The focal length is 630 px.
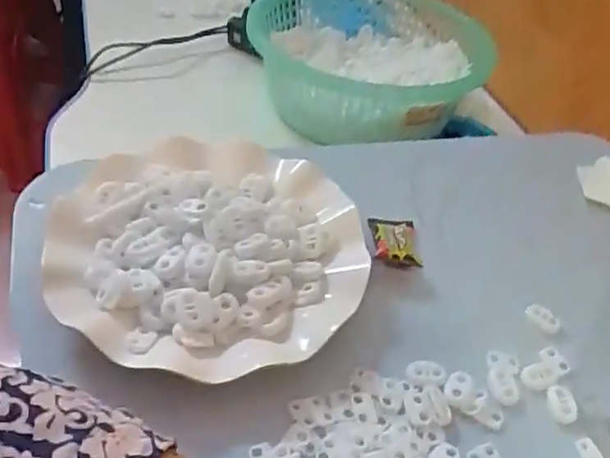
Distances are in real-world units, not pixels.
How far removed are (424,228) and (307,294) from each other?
12.2 cm

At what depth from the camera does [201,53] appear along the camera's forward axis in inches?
29.76

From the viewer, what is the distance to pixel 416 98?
1.840 feet

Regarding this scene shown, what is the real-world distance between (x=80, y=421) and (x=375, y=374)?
0.526ft

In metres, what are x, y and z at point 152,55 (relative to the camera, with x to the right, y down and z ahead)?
(-0.177, -0.202, 0.732)

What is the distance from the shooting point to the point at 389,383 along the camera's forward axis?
1.122 ft

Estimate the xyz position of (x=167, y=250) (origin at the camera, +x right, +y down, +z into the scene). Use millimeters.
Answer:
(-79, 12, 361)

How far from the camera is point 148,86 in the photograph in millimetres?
716

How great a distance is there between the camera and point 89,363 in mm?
321

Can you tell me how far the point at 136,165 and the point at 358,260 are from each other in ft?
0.53

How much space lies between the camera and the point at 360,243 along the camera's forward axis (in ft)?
1.27

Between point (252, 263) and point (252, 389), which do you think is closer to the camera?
point (252, 389)

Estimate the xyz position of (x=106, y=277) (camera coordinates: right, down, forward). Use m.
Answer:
(-0.109, 0.026, 0.344)

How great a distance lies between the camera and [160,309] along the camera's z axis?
33.4 cm

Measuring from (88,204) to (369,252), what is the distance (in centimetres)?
17.4

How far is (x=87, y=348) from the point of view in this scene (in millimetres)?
320

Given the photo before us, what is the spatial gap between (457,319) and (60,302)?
231 millimetres

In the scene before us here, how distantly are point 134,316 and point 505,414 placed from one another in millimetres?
207

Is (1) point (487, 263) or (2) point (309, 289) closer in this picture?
(2) point (309, 289)

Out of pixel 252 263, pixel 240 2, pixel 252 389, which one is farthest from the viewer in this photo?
pixel 240 2

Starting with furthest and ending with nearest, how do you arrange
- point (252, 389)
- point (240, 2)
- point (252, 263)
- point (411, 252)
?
point (240, 2) → point (411, 252) → point (252, 263) → point (252, 389)

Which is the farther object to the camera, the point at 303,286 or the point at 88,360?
the point at 303,286

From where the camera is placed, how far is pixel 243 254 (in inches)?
14.25
